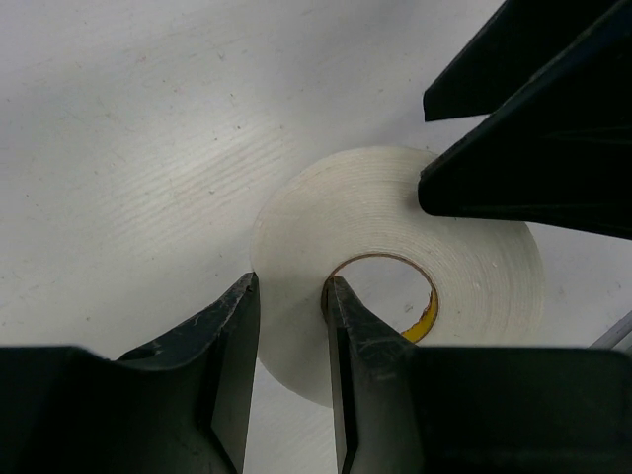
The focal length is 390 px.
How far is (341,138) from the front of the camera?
0.23 metres

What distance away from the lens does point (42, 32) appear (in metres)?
0.18

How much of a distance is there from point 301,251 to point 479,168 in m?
0.06

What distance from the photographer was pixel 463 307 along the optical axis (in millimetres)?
137

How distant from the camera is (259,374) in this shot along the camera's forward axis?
0.21 meters

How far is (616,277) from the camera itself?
0.29 metres

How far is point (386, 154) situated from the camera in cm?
12.6

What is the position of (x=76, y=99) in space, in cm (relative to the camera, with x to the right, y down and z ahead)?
(-11.2, -6.8, 18.6)

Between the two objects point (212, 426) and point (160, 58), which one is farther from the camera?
point (160, 58)

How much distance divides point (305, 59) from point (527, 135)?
15.6 cm

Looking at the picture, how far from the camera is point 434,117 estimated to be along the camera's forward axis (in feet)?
0.52

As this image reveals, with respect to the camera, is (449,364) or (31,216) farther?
(31,216)

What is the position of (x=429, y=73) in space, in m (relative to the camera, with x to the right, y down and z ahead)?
(0.075, -0.105, 0.241)

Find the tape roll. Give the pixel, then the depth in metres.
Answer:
(395, 212), 0.129 metres

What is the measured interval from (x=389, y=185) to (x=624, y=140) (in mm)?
61

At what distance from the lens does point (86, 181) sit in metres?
0.19

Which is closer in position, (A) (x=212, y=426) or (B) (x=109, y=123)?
(A) (x=212, y=426)
